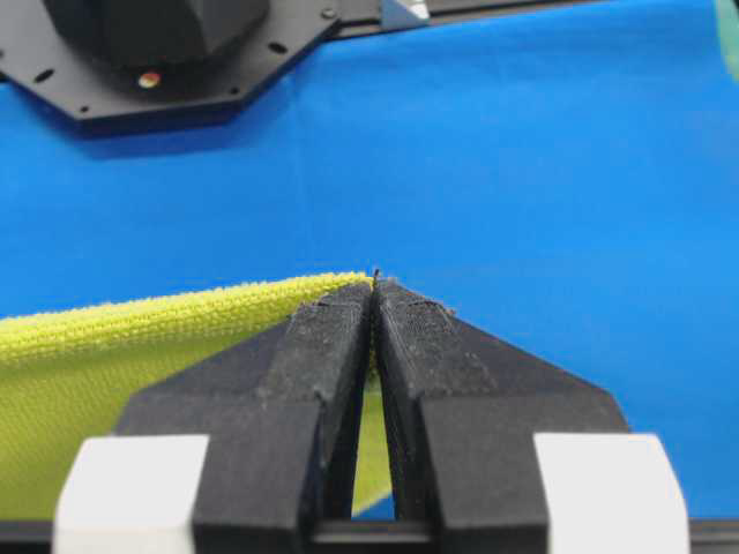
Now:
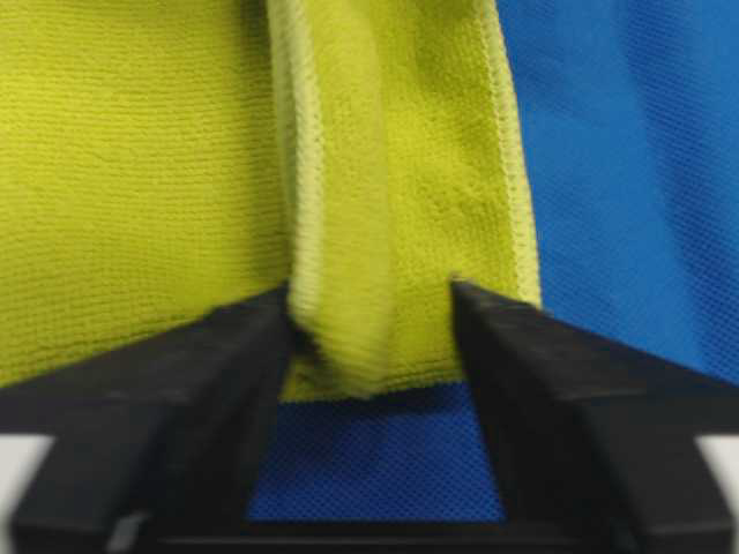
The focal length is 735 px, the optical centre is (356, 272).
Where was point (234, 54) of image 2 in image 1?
out of view
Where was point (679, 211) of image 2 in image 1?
out of view
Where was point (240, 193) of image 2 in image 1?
out of view
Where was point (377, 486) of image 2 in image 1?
out of view
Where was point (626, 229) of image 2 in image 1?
out of view
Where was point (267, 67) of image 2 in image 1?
out of view
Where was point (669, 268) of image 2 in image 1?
out of view
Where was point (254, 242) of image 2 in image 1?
out of view
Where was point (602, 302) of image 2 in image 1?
out of view
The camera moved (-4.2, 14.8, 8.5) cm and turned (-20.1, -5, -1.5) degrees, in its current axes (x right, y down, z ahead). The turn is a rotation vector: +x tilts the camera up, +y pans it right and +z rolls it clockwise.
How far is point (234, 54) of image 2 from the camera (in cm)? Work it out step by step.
In image 1: out of view, so can't triangulate
Depth ≈ 18.2 cm
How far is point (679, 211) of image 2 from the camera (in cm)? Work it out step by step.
In image 1: out of view, so can't triangulate
Depth ≈ 18.2 cm
